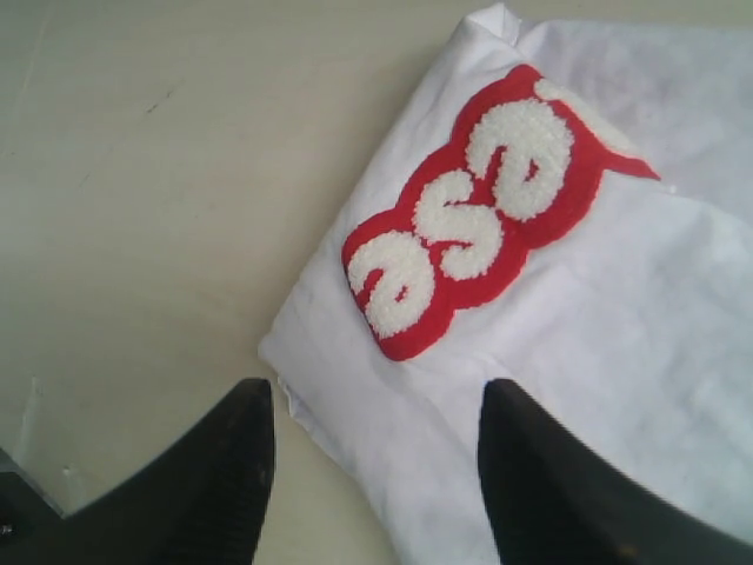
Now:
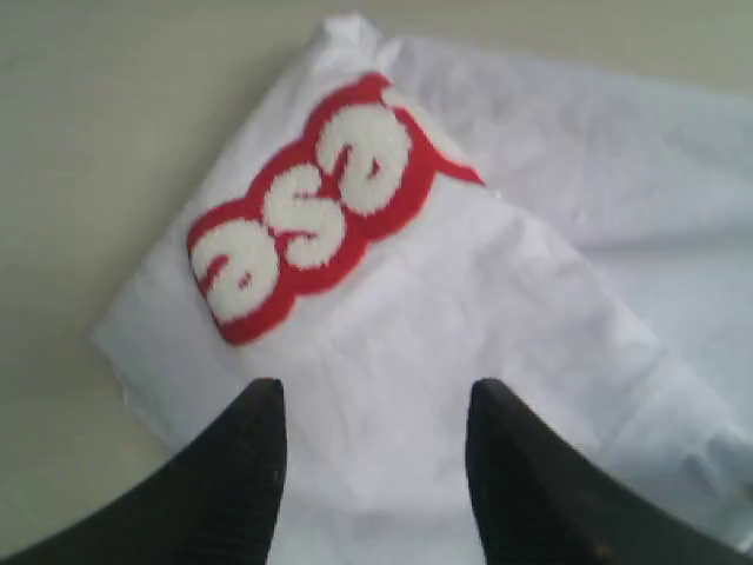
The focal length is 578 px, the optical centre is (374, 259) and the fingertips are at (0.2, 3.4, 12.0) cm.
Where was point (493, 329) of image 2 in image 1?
[682, 345]
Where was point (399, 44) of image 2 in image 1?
[544, 29]
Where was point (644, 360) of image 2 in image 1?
out of view
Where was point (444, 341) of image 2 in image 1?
[622, 359]
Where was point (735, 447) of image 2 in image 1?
out of view
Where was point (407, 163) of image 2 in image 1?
[570, 160]
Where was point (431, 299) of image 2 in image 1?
[604, 311]
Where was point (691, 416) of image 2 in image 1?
out of view
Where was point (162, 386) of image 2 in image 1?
[327, 400]
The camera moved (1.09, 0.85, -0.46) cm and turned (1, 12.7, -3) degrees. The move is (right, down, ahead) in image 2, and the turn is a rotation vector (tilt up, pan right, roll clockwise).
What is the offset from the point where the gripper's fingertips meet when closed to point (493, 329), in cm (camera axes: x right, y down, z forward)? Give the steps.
Same point in image 1: (682, 345)
Lens distortion: small, but the shift is too small to rely on once the turn is undone
Depth ≈ 20.9 cm
Right of the camera = (x - centre x) × depth / focal length = (493 - 374) × 20.9 / 578 = 4.3 cm
Down from the camera = (y - centre y) × depth / focal length = (329 - 259) × 20.9 / 578 = 2.5 cm
Offset = (right, down, depth) - fingertips = (4.3, 2.5, 20.9) - (0.2, 3.4, 12.0) = (4.1, -0.9, 8.9) cm
Is that point where the fingertips would close? no
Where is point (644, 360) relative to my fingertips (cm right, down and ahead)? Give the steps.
Same point in image 1: out of view, so can't triangulate
Depth ≈ 20.7 cm
Right of the camera = (x - centre x) × depth / focal length = (644 - 374) × 20.7 / 578 = 9.7 cm
Down from the camera = (y - centre y) × depth / focal length = (360 - 259) × 20.7 / 578 = 3.6 cm
Offset = (right, down, depth) - fingertips = (9.7, 3.6, 20.7) - (0.2, 3.4, 12.0) = (9.5, 0.2, 8.7) cm
Is that point where the fingertips would close? no
